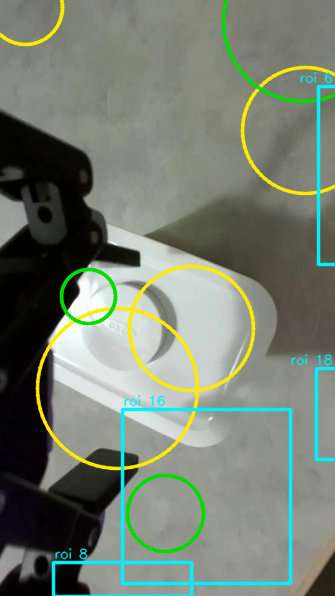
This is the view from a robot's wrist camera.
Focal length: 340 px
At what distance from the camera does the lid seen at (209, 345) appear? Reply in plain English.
It's about 19.2 cm away.

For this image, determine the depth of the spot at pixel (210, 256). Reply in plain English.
35.3 cm.

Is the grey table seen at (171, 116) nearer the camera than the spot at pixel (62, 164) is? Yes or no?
no

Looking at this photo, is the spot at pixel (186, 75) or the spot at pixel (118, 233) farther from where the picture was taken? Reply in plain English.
The spot at pixel (186, 75) is further away.

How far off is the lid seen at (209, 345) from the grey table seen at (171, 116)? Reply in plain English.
Close to 26.7 cm.

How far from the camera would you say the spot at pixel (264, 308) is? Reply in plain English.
That's 18.2 cm.

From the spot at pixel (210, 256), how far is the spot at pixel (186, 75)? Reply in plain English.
About 18.3 cm.

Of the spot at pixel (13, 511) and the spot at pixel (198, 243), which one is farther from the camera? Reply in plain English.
The spot at pixel (198, 243), I'd say.

